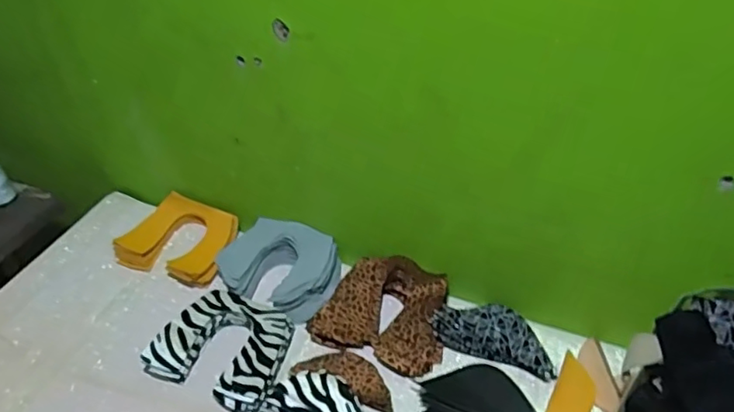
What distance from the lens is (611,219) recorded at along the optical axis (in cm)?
65.5

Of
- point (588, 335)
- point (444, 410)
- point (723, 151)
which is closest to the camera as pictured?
point (723, 151)

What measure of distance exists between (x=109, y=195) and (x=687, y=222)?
811 millimetres

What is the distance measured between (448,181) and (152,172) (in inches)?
18.94

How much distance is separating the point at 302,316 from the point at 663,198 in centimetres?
44.4

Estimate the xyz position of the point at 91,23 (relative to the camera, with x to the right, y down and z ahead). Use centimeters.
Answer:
(-35.2, -23.2, 76.7)

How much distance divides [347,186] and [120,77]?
0.346m

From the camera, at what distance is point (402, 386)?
0.692 meters

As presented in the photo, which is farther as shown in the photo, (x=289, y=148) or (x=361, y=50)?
(x=289, y=148)

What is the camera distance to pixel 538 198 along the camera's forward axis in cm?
66.9

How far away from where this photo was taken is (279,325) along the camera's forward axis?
2.422 feet

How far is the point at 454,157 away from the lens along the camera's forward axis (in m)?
0.667

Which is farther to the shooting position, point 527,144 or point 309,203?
point 309,203

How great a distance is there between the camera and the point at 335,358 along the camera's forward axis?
70.8 centimetres

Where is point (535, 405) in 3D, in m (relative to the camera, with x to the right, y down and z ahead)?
(0.190, 0.224, 0.670)

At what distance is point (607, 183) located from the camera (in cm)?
63.8

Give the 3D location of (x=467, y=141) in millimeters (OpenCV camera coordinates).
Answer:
(110, -70, 655)

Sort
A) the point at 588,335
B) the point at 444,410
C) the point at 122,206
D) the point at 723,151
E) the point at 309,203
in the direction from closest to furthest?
1. the point at 723,151
2. the point at 444,410
3. the point at 588,335
4. the point at 309,203
5. the point at 122,206

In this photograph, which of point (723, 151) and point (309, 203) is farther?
point (309, 203)

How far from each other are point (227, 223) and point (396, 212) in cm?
25.8

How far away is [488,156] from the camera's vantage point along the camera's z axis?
659mm

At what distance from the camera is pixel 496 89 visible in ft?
2.046

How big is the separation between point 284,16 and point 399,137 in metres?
0.178
